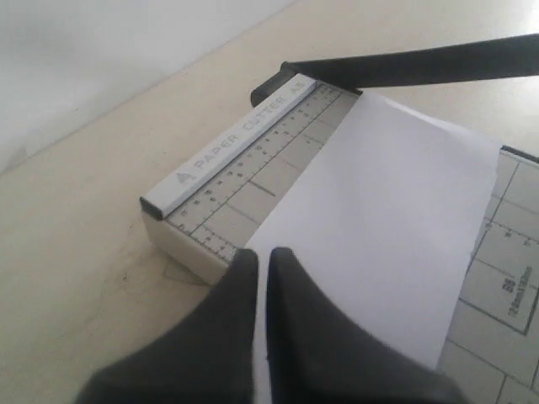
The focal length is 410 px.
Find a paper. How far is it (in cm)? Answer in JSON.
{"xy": [387, 244], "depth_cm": 22.7}
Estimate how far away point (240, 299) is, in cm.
9.1
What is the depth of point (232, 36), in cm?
45.5
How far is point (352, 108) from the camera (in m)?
0.31
